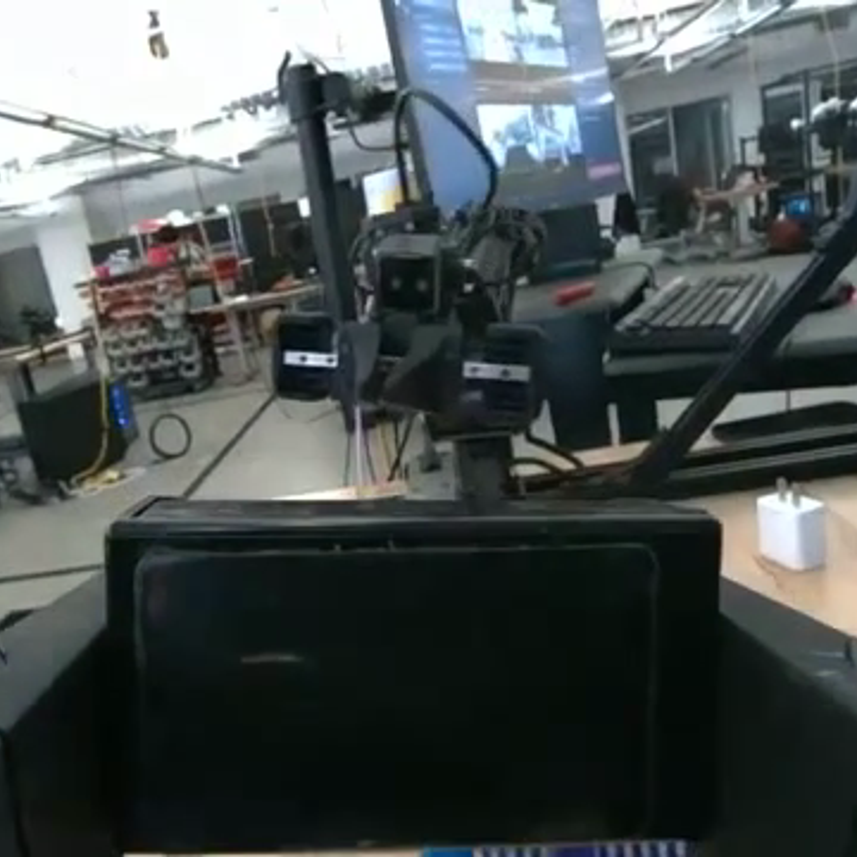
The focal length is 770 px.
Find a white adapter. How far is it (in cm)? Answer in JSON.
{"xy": [791, 515], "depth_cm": 53.2}
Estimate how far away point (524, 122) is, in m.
1.16
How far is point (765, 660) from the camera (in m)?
0.07
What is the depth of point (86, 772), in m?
0.07
